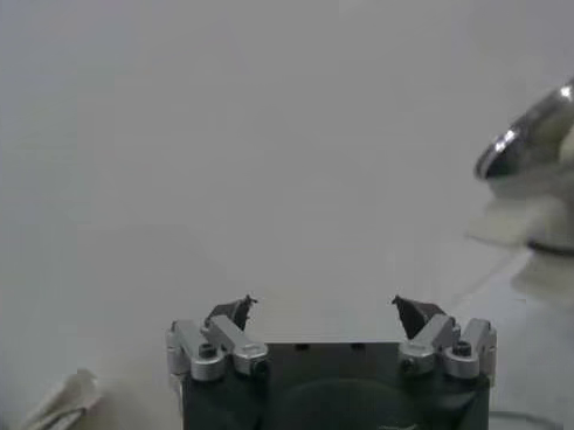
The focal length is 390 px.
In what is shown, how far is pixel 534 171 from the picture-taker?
9.87 inches

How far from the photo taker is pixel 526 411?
0.364 metres

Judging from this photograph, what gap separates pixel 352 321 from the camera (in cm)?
65.2

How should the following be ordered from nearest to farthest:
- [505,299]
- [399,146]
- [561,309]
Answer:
[561,309], [505,299], [399,146]

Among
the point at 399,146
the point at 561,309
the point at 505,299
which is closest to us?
the point at 561,309

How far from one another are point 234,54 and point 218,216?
0.264 meters

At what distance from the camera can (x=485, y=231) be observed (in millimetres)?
294

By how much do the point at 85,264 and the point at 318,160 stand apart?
42.7 centimetres

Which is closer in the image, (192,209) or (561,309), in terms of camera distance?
(561,309)

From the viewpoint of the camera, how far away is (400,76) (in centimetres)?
61.6

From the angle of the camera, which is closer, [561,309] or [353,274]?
[561,309]

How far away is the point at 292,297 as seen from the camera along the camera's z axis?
0.652 metres

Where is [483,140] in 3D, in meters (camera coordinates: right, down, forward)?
(0.325, -0.122, 0.619)

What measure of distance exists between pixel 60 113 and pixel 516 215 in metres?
0.665

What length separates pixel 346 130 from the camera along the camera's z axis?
62.6cm

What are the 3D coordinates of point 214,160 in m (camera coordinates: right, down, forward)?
(-0.118, -0.089, 0.636)

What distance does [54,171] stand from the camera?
2.111 feet

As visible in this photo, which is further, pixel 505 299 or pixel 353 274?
pixel 353 274

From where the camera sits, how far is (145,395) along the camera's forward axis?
0.678 metres

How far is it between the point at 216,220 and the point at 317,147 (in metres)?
0.204

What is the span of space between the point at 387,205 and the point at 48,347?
0.628 m

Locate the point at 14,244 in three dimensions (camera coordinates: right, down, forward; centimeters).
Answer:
(-45.4, 5.0, 65.7)

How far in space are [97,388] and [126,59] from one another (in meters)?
0.553
